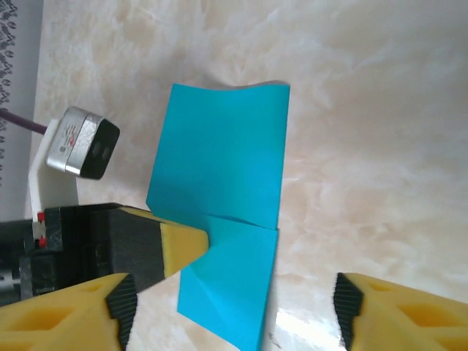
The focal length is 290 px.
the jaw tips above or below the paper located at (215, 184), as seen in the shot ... below
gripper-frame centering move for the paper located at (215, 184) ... left 16 millimetres; down 36 millimetres
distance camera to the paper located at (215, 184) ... 239 millimetres
